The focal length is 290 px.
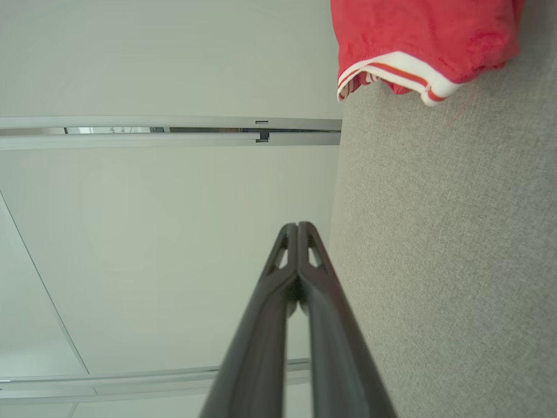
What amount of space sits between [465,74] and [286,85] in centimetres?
69.2

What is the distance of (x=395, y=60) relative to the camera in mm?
177

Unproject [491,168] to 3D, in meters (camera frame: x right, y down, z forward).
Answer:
(0.120, -0.023, 0.156)

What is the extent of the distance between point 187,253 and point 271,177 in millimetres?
401

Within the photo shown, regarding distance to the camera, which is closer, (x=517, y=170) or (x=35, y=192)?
(x=517, y=170)

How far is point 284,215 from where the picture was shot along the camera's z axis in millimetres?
938

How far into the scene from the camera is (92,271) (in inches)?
39.64

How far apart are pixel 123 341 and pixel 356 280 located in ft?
3.806

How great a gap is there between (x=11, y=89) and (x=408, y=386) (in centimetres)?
106.8

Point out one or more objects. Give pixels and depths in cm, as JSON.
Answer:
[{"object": "garment", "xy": [410, 40], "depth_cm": 16.3}]

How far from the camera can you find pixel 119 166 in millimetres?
846

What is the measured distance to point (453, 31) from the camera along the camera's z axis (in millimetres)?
135

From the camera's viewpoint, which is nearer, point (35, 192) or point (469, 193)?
point (469, 193)

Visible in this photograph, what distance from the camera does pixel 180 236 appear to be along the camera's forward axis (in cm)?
96.0

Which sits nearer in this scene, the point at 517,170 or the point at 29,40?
the point at 517,170

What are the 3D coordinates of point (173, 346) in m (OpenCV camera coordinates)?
(-0.436, 0.569, 1.183)

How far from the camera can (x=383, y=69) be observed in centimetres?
18.7

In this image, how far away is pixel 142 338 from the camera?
45.52 inches
